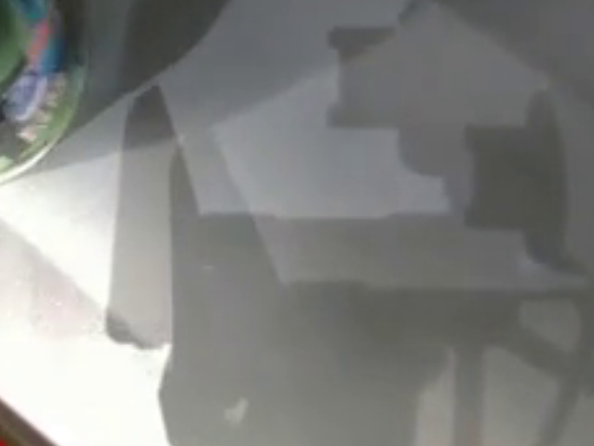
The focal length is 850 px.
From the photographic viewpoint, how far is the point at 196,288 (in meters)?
0.218

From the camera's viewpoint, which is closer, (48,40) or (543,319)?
(48,40)

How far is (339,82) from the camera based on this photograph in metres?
0.229

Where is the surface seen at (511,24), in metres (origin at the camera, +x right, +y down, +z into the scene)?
(0.059, -0.055, 0.236)

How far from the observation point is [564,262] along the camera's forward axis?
8.93 inches

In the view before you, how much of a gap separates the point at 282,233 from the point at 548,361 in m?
0.074

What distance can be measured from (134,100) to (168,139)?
0.046 ft

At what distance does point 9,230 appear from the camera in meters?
0.216

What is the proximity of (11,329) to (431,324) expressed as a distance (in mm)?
105

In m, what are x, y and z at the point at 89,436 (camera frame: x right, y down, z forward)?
(-0.051, 0.052, 0.211)

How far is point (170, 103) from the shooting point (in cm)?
22.4

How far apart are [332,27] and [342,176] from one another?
4.2cm

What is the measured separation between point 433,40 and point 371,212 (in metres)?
0.051

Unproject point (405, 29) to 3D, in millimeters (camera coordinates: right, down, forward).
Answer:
(30, -53, 233)

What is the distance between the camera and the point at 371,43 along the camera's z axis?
0.231 meters

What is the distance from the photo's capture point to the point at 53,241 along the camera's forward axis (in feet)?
0.711

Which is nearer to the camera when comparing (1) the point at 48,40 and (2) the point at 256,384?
(1) the point at 48,40

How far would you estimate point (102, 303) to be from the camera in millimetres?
215

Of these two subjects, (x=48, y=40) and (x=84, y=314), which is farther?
(x=84, y=314)

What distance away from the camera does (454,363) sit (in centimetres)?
22.0
